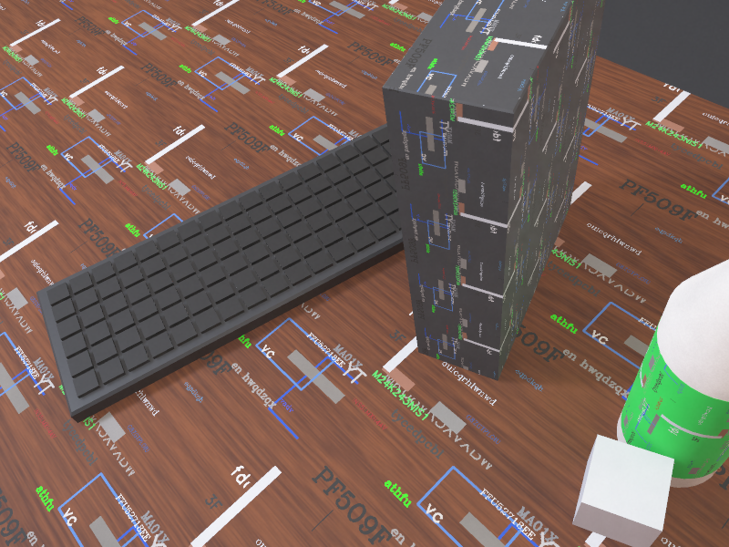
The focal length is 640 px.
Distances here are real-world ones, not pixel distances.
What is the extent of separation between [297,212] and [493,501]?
0.901 feet

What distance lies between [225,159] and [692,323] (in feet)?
1.474

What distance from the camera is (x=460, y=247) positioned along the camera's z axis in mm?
339

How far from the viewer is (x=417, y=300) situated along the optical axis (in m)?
0.401

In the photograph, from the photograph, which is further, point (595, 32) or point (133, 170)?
point (133, 170)

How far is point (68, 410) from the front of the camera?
467mm

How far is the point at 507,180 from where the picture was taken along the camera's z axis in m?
0.285

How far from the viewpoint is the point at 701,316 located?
278mm

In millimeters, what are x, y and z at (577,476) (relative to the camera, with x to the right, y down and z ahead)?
(129, 123, 390)

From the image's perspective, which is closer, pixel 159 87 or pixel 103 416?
pixel 103 416

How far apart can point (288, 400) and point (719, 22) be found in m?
1.752

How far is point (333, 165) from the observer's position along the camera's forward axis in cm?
56.1

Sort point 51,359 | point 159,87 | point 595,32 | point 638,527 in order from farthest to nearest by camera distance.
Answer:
1. point 159,87
2. point 51,359
3. point 595,32
4. point 638,527

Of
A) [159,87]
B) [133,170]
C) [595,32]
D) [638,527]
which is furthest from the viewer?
[159,87]

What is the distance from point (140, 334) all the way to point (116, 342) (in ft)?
0.062

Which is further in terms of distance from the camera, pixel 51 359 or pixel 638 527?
pixel 51 359

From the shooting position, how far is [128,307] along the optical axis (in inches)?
19.67

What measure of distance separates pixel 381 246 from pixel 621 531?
0.255m

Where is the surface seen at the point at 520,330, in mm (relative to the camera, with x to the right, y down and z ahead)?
(111, 40, 456)

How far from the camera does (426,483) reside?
1.313 feet

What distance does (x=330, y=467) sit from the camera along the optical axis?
41.5 centimetres

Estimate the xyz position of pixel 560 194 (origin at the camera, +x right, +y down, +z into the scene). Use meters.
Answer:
(0.137, -0.055, 0.448)

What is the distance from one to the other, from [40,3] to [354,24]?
445mm
